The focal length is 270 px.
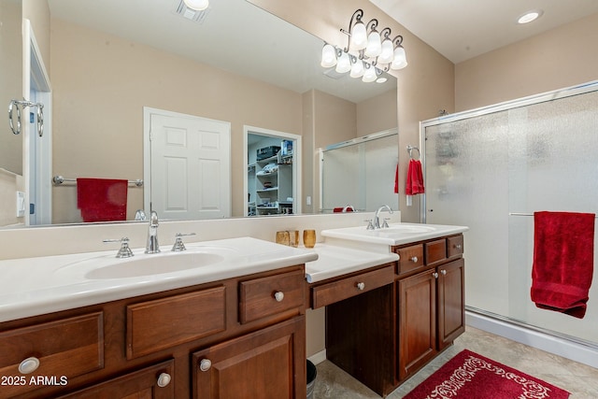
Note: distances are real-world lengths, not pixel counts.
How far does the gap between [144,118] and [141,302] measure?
33.2 inches

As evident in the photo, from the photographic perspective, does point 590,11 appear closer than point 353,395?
No

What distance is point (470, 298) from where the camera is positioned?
7.87 ft

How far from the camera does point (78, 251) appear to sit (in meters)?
1.03

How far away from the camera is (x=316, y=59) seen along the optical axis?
1.80 meters

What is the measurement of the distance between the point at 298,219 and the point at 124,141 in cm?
97

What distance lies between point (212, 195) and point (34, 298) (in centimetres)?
85

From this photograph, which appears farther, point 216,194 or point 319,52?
point 319,52

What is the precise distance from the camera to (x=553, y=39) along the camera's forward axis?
7.85 ft

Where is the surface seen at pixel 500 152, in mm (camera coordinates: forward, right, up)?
(2211, 1636, 380)

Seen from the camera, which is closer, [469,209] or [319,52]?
[319,52]

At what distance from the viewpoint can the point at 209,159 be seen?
134 cm

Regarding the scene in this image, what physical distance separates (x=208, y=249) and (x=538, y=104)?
2469 millimetres

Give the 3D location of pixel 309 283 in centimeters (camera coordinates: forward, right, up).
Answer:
(108, 4, -33)

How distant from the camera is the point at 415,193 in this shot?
90.8 inches

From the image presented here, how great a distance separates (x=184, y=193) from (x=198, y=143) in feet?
0.83

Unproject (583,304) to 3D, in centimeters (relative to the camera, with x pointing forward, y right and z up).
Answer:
(152, 158, -58)

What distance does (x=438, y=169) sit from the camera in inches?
100.0

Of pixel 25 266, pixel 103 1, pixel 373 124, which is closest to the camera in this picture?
pixel 25 266

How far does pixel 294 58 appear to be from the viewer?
1.70 m

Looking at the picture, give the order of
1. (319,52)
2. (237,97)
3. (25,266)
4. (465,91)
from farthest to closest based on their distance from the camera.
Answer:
(465,91)
(319,52)
(237,97)
(25,266)

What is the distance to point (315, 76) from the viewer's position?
5.89ft

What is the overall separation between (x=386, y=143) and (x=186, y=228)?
1.72 metres
